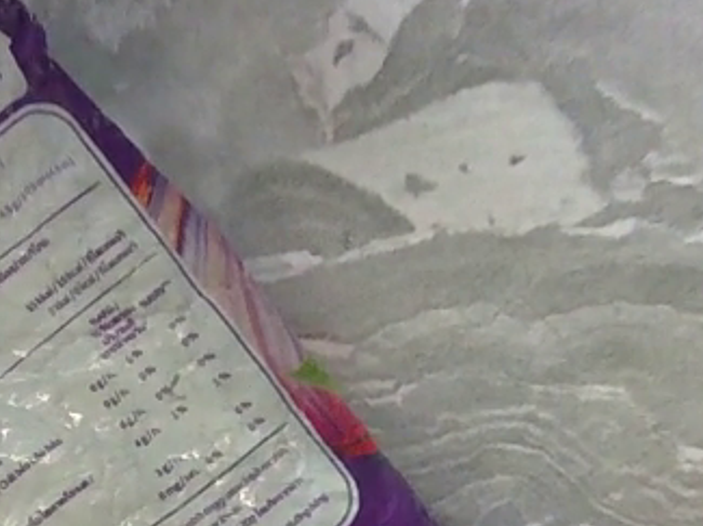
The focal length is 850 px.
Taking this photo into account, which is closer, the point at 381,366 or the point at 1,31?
the point at 1,31

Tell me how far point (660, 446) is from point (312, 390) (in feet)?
0.17

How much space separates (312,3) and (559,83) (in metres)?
0.03

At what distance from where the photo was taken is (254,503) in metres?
0.09

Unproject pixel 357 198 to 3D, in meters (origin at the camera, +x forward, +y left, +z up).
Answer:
(0.117, -0.001, 0.009)

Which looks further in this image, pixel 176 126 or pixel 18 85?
pixel 176 126

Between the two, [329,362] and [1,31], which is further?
[329,362]

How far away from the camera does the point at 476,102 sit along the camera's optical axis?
4.45 inches

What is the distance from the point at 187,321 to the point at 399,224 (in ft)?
0.12

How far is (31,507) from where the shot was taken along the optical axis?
9.5cm

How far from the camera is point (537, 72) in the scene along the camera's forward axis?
0.11 m

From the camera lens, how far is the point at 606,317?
0.12 meters

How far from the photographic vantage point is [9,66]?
0.319ft

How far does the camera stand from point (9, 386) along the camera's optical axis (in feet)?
0.32

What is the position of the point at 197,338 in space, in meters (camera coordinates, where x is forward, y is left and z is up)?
(0.096, 0.018, -0.009)

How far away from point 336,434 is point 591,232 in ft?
0.14

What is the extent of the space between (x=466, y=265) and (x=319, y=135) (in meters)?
0.03

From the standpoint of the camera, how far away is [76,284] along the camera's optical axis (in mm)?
96

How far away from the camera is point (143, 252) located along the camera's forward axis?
0.316 ft

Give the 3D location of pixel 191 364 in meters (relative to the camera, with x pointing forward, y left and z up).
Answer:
(0.095, 0.018, -0.012)

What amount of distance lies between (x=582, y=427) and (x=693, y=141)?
40 millimetres
